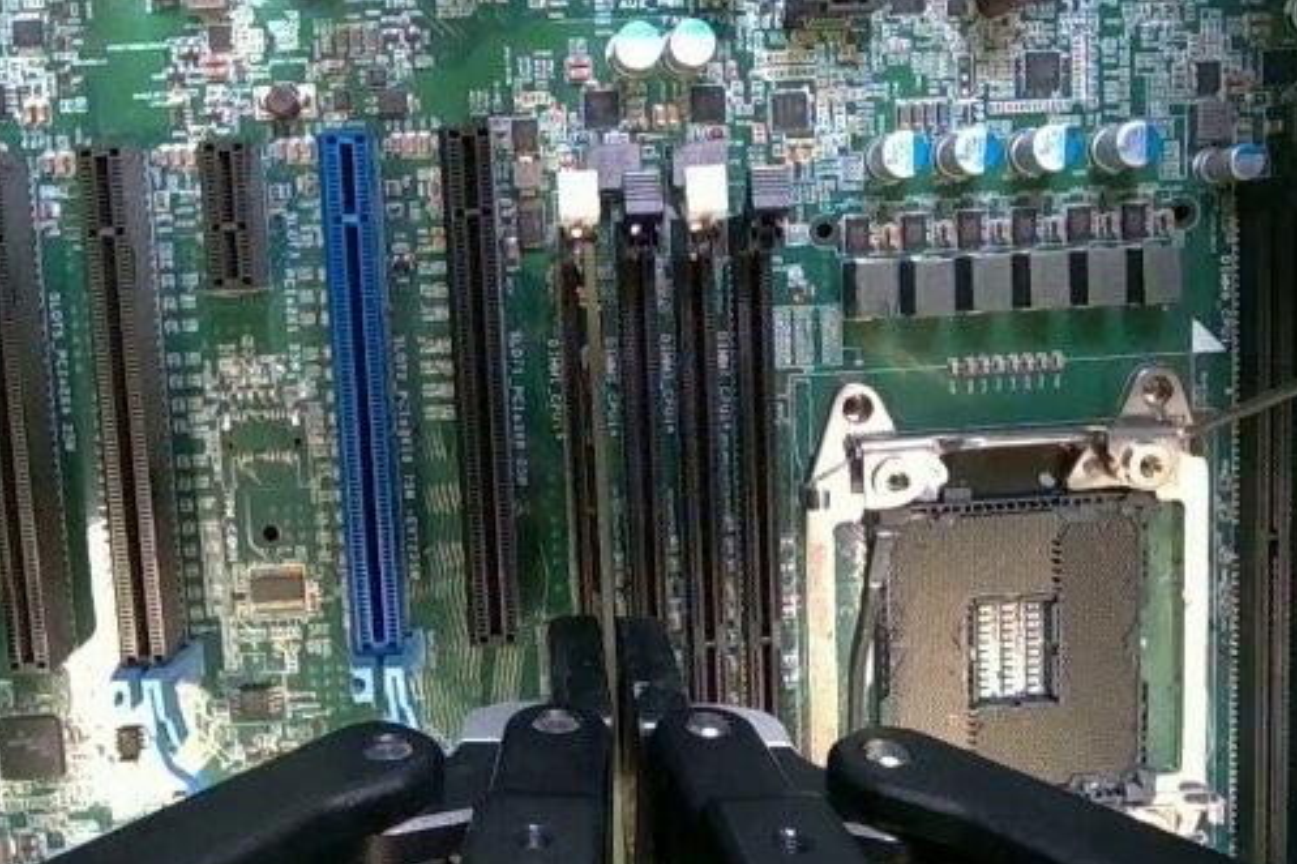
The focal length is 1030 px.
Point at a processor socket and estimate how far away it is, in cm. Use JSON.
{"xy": [1013, 627], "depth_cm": 19.1}
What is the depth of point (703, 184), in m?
0.17
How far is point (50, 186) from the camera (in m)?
0.18
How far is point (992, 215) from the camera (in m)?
0.19
